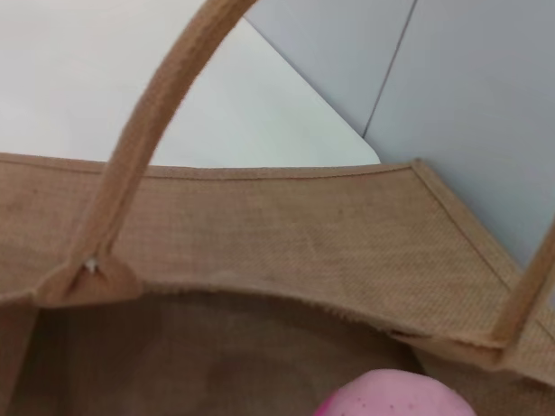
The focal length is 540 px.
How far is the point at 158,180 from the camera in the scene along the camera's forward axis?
1.406 ft

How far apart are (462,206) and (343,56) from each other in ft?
0.644

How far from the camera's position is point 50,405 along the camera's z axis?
0.288m

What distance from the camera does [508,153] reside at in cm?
40.7

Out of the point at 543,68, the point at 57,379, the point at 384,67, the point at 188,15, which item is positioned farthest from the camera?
the point at 188,15

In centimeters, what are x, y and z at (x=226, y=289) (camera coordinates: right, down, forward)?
(-3.3, 5.3, 35.8)

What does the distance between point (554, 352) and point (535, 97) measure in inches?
6.84

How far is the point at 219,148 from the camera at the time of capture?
1.558 ft

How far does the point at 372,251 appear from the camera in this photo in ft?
1.292

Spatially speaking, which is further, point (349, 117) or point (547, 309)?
point (349, 117)

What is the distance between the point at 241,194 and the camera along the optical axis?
43.3 cm

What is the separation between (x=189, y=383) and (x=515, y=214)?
0.270m

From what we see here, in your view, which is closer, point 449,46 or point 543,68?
point 543,68

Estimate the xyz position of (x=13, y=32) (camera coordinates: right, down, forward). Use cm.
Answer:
(-25.5, -17.0, 54.0)

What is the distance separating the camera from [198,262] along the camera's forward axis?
37.2 cm

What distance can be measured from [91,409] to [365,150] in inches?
12.99

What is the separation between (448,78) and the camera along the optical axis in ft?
1.439
